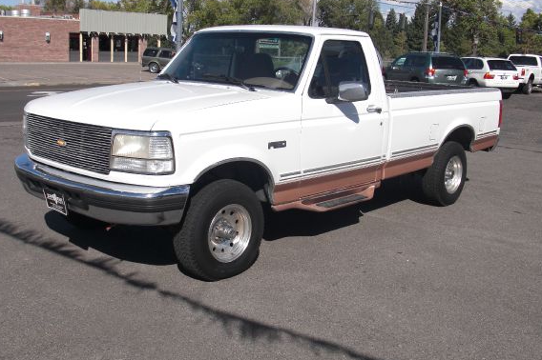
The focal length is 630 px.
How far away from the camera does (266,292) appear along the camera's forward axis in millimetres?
4965

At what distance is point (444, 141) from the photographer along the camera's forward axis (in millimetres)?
7862

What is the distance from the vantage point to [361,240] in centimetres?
645

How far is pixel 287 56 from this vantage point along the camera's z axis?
603cm

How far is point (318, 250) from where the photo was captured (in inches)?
239

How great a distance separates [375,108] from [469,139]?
8.01 ft

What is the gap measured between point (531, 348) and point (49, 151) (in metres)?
3.98

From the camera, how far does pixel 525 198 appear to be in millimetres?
8720

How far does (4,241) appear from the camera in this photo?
5939mm

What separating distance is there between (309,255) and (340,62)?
75.7 inches

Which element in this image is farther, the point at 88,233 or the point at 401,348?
the point at 88,233

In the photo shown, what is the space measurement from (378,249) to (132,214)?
8.62ft

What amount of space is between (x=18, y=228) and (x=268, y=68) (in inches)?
118

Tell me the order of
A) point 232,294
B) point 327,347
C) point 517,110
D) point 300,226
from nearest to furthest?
point 327,347 → point 232,294 → point 300,226 → point 517,110

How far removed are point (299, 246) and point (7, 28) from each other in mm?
54206

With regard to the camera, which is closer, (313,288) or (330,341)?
(330,341)

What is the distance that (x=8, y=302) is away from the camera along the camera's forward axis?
458cm

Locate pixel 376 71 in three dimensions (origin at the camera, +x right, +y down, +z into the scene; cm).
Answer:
(109, -112, 656)

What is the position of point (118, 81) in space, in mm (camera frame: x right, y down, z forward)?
(-7981, -5177, 33167)

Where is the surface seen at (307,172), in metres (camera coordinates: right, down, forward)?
(0.33, -0.06, 5.76)

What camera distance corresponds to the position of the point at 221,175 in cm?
534

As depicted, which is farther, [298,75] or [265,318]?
[298,75]

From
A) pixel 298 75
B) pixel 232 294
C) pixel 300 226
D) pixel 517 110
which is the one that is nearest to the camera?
pixel 232 294
